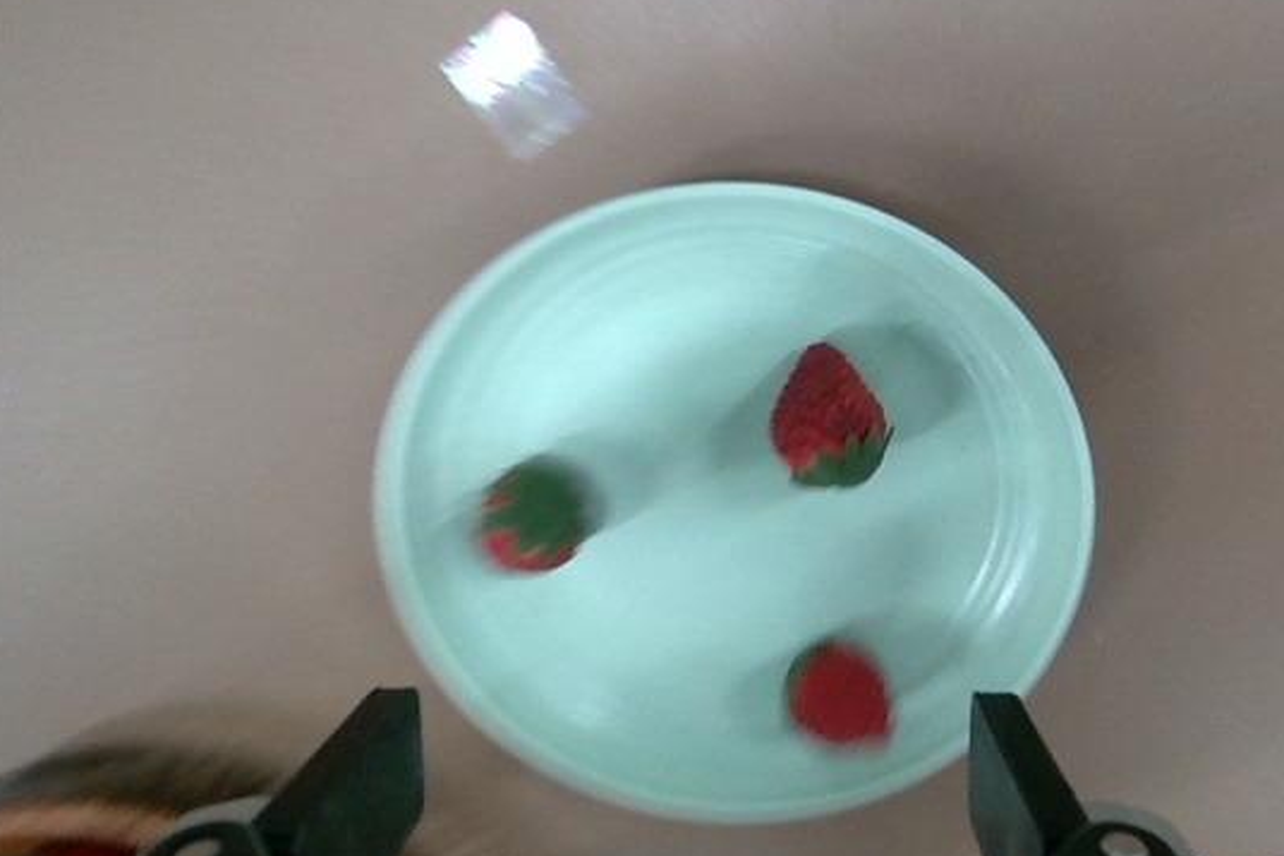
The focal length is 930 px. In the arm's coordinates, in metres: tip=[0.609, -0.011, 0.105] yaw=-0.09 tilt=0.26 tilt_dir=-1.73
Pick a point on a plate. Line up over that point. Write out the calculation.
Plate: at (736, 492)
Going straight down, the gripper lands at: (728, 439)
Error right in the image ≈ 0.002 m
Error up in the image ≈ -0.017 m
Image right, in the arm's axes = (cos(yaw), sin(yaw)) = (cos(-0.09), sin(-0.09)) = (0.996, -0.090)
Image up, in the arm's axes = (-sin(yaw), cos(yaw)) = (0.090, 0.996)
Move = error right × image right + error up × image up = 0.002 × (0.996, -0.090) + (-0.017) × (0.090, 0.996) = (0.000, -0.017) m
Target = tip + move = (0.609, -0.011) + (0.000, -0.017) = (0.609, -0.028) m
Length of the move = √(0.000² + (-0.017)²) = 0.017 m
Lined up before the move (within 0.02 m)? 0.017 < 0.02, so yes
